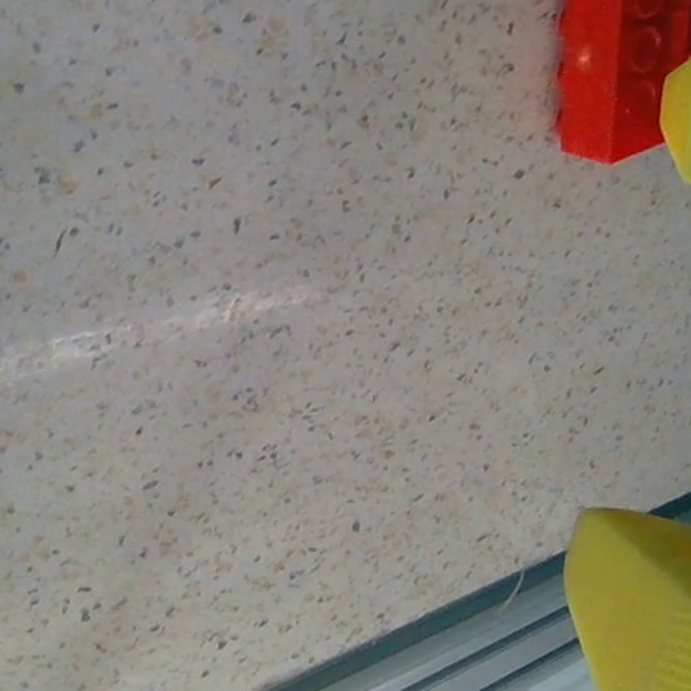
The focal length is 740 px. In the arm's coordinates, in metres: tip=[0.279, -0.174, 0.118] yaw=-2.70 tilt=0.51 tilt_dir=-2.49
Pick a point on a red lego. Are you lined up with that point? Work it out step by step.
Red lego: pixel (627, 12)
Where the gripper would land: (51, 273)
Gap right in the picture ≈ 0.164 m
Gap up in the picture ≈ 0.060 m
Picture right, in the arm's axes = (cos(yaw), sin(yaw)) = (cos(-2.70), sin(-2.70)) = (-0.904, -0.427)
Picture up, in the arm's axes = (-sin(yaw), cos(yaw)) = (0.427, -0.904)
Move = gap right × picture right + gap up × picture up = 0.164 × (-0.904, -0.427) + 0.060 × (0.427, -0.904) = (-0.123, -0.124) m
New position = tip + move = (0.279, -0.174) + (-0.123, -0.124) = (0.156, -0.298) m
Distance to move = √((-0.123)² + (-0.124)²) = 0.175 m
Lined up (within 0.02 m)? 0.175 ≥ 0.02, so no
